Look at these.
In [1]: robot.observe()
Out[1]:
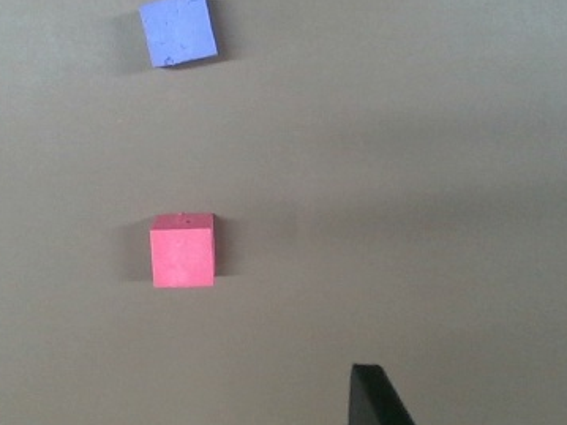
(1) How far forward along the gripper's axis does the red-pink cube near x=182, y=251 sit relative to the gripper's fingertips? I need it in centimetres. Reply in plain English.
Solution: Measured along the approach axis, the fingertips are short of the red-pink cube near x=182, y=251 by 43 cm.
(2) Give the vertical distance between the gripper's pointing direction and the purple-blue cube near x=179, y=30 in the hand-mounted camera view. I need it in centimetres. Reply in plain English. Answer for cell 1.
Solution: The TCP, moving up or down in the tool frame to center on the purple-blue cube near x=179, y=30, needs to go 15 cm up.
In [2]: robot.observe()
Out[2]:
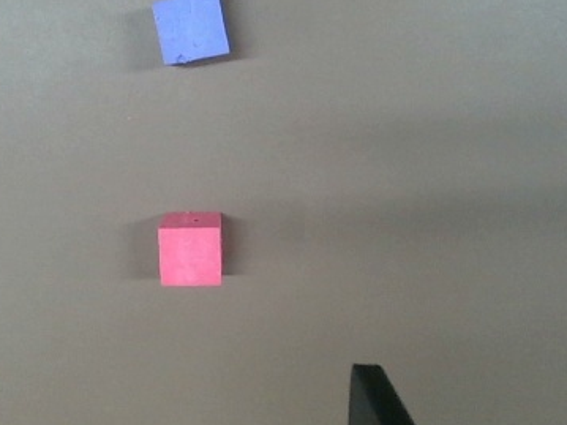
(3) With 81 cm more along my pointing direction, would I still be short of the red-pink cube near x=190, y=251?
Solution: no
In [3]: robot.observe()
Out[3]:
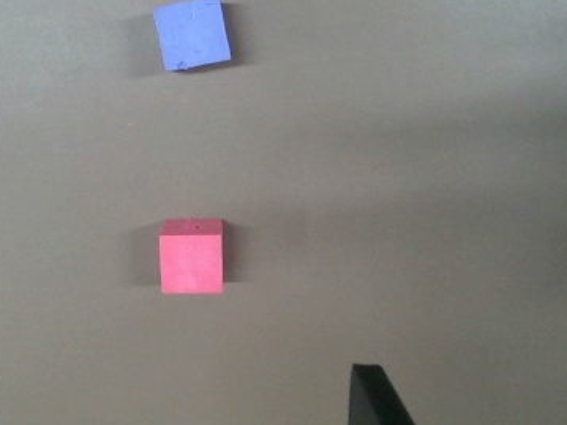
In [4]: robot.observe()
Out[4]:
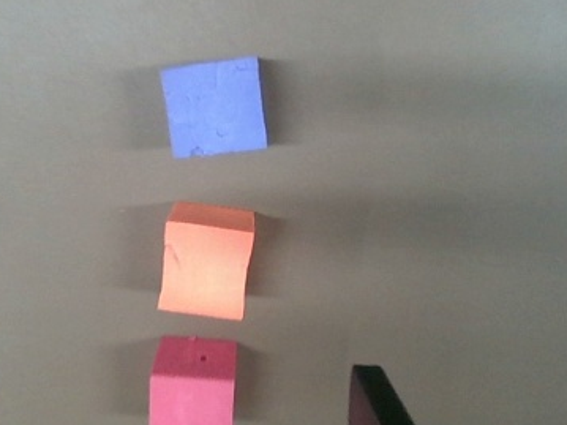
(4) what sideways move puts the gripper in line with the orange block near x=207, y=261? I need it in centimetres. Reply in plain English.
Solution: Lining my fingers up with the orange block near x=207, y=261 takes a sideways move of 1 cm right.
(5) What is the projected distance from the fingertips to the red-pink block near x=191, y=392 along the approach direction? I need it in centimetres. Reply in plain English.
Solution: The fingertips would draw level with the red-pink block near x=191, y=392 after a forward move of 26 cm.
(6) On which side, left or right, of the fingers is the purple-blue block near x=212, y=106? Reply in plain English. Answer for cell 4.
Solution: Horizontally, the purple-blue block near x=212, y=106 is offset from the gripper to the right.
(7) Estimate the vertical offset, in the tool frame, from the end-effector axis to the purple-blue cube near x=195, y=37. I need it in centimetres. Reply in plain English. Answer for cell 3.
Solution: In the gripper frame, the purple-blue cube near x=195, y=37's up/down displacement from the approach line is 15 cm up.
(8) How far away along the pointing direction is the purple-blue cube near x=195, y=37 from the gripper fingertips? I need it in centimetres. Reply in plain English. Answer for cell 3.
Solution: The axial distance from the jaws to the purple-blue cube near x=195, y=37 is 41 cm.
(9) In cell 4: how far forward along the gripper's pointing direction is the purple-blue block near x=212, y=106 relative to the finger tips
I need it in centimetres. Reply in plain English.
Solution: The gripper's remaining advance to be level with the purple-blue block near x=212, y=106 is 23 cm.
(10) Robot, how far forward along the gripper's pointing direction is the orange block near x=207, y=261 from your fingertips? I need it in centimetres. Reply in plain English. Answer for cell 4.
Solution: In the gripper's forward direction, the gap from the tips to the orange block near x=207, y=261 measures 25 cm.
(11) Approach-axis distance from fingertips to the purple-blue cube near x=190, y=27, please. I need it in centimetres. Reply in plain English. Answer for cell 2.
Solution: The gripper's remaining advance to be level with the purple-blue cube near x=190, y=27 is 41 cm.
